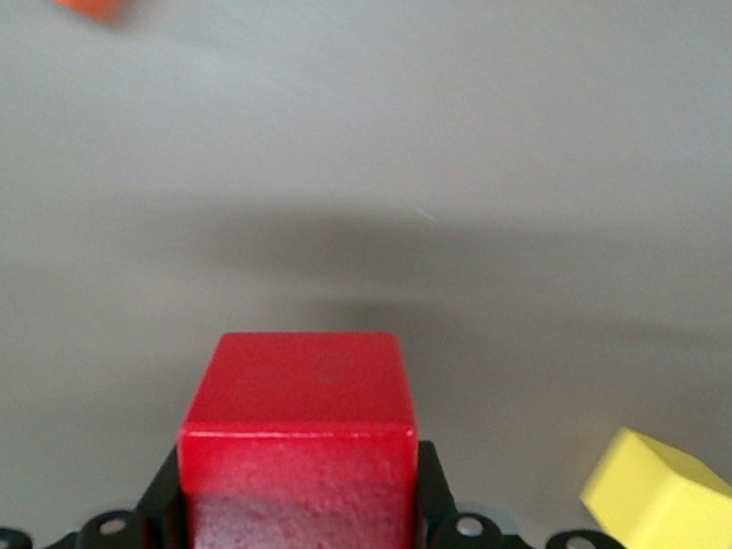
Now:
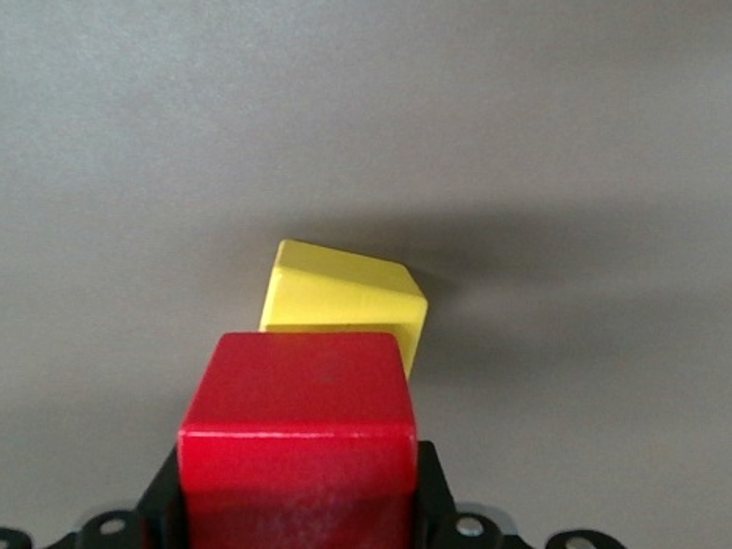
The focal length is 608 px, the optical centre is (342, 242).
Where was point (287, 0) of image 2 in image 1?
[677, 271]
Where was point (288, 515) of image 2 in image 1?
moved
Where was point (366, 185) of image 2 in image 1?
[688, 395]
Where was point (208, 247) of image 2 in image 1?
[573, 416]
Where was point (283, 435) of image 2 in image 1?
moved
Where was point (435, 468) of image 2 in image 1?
on the gripper
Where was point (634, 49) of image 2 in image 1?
out of view
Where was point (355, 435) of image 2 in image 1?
moved
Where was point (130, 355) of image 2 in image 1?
[493, 476]
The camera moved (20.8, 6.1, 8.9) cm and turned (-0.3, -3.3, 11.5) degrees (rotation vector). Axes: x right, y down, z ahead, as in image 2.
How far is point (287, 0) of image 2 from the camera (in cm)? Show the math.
Match in image 1: (677, 271)
Lens distortion: small
Corrected for the turn = (677, 271) rotated by (0.3, 3.3, -11.5) degrees = (723, 195)
Parallax in x = 723 - 287 = 436 px
Pixels from centre = 723 - 342 = 381 px
Depth = (focal length * move right - pixels from centre * move ahead) / parallax = (608 * 20.8 - 381 * 8.9) / 436 = (12646.4 - 3390.9) / 436 = 9255.5 / 436 = 21.2 cm
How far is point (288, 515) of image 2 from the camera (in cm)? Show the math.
Match in image 1: it moved, so can't triangulate
Depth ~ 12.8 cm
